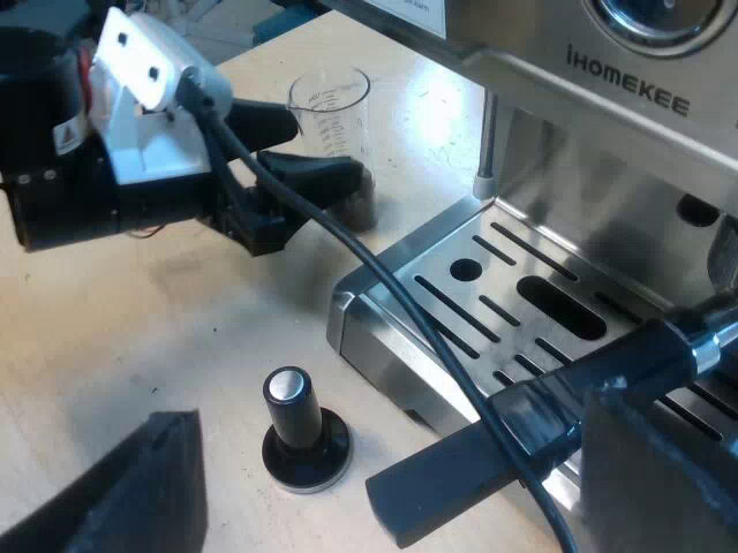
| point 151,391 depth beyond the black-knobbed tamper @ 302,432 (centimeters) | 7.5 |
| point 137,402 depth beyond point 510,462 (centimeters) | 21.8 |
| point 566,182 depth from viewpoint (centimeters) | 38.9 |
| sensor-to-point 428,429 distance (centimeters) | 40.7 |
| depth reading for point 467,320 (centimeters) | 38.8 |
